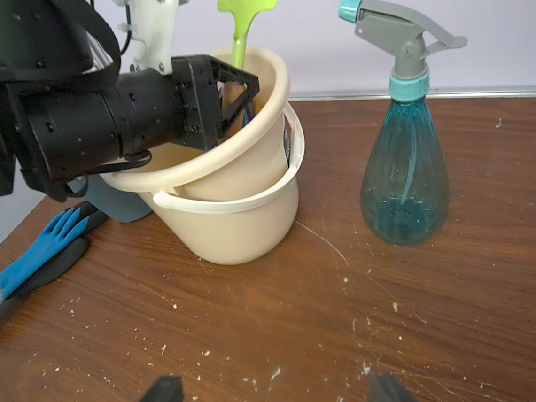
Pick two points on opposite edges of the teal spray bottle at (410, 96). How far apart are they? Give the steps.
Real size ≈ 21.7 cm
Edge pixels: (400, 5), (426, 238)
Size in the image = √((426 − 400)² + (238 − 5)²) = 234 px
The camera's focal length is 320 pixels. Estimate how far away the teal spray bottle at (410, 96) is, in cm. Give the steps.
Distance from the camera = focal length × real size ÷ size in the image = 320 × 21.7 ÷ 234 = 29.7 cm
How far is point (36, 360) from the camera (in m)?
0.426
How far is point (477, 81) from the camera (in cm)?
48.4
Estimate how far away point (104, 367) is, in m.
0.388
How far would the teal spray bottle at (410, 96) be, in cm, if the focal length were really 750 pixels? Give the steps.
Distance from the camera = focal length × real size ÷ size in the image = 750 × 21.7 ÷ 234 = 69.6 cm
